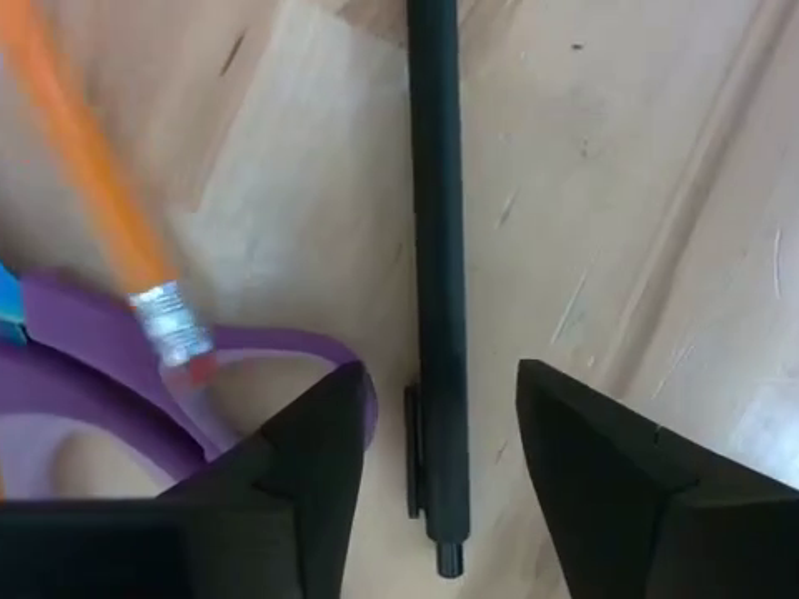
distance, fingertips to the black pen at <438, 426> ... 12 millimeters.
